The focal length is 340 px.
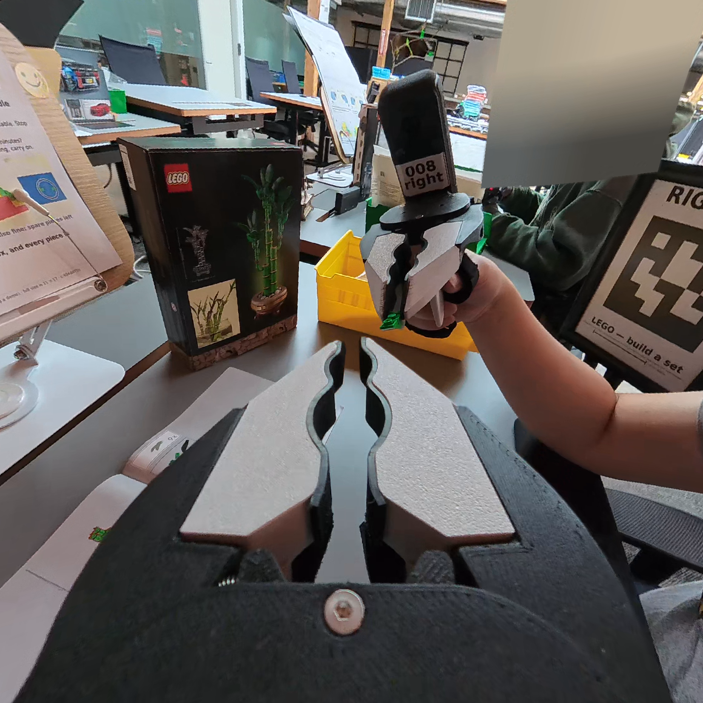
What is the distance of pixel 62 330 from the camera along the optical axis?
0.50 meters

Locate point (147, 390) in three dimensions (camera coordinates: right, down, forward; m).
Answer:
(-0.260, 0.051, 0.436)

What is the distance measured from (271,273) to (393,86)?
296mm

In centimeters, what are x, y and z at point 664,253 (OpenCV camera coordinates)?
(46.5, -14.3, 51.7)

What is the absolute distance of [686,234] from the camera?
19.32 inches

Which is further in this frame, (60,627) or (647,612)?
(647,612)

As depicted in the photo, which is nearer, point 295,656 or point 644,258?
point 295,656

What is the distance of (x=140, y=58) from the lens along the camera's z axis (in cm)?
284.2

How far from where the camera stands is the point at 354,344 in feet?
1.91

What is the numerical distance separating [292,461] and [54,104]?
0.46 metres

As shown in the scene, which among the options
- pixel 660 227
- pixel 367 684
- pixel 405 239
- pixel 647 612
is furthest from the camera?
pixel 660 227

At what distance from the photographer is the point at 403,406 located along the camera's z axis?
9.5 cm

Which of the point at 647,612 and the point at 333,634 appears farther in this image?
the point at 647,612

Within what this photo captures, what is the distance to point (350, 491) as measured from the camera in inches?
14.39

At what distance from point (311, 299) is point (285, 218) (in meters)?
0.22

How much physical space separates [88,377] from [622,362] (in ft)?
2.69

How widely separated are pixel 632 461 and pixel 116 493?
519 millimetres

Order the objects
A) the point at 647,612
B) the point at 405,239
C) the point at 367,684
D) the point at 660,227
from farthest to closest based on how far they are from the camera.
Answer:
the point at 660,227, the point at 647,612, the point at 405,239, the point at 367,684

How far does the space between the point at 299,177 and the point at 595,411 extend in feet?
1.48

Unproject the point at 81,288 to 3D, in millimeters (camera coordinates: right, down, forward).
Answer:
(-263, -60, 341)

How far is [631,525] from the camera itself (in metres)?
0.48

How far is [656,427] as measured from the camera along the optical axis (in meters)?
0.33

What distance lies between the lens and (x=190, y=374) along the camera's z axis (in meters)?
0.47
